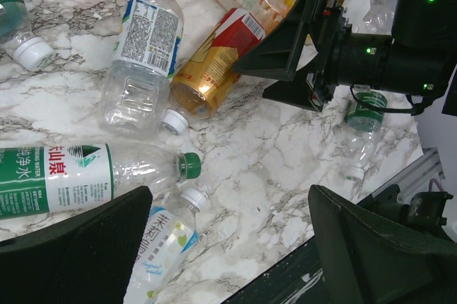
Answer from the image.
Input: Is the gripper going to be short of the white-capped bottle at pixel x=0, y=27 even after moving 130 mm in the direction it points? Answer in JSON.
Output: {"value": true}
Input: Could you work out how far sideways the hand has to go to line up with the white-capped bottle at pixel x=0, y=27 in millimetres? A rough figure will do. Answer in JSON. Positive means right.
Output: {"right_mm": -200}
